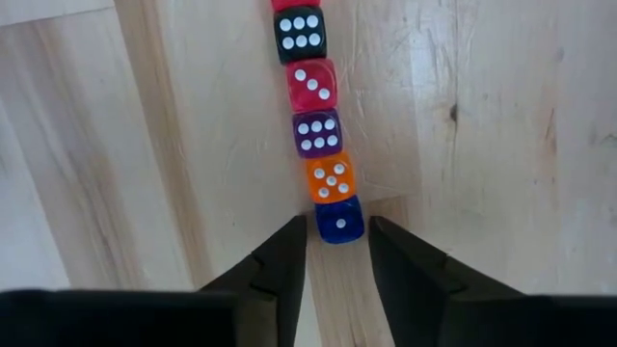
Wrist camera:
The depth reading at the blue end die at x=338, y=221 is 10 cm.
